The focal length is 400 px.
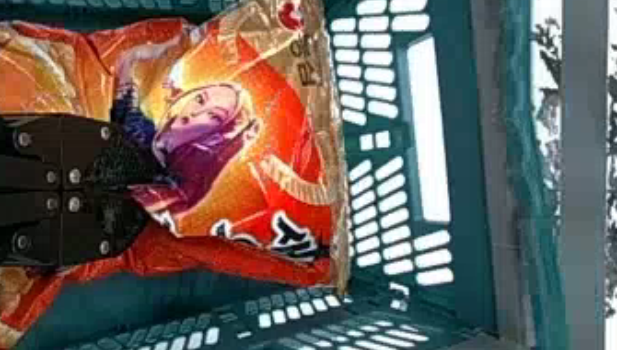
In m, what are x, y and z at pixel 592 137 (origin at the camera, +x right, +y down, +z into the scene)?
(1.221, -0.161, 1.818)

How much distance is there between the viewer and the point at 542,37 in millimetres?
1669

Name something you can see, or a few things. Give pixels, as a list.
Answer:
- creased orange-red snack bag (293,144)
- teal-looking crate (450,137)

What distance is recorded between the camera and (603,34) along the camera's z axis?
1.866 m

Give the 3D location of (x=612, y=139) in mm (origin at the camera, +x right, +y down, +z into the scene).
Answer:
(1354, -159, 1889)

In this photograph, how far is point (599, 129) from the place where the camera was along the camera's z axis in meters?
1.844

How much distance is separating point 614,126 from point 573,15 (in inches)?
21.07

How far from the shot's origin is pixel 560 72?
1720mm

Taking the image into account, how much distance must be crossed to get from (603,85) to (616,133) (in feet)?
0.755

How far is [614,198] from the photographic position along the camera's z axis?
1.886m

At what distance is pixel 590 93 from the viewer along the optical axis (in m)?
1.815

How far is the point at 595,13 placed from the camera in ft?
6.048

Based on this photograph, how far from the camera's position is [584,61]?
1799 millimetres
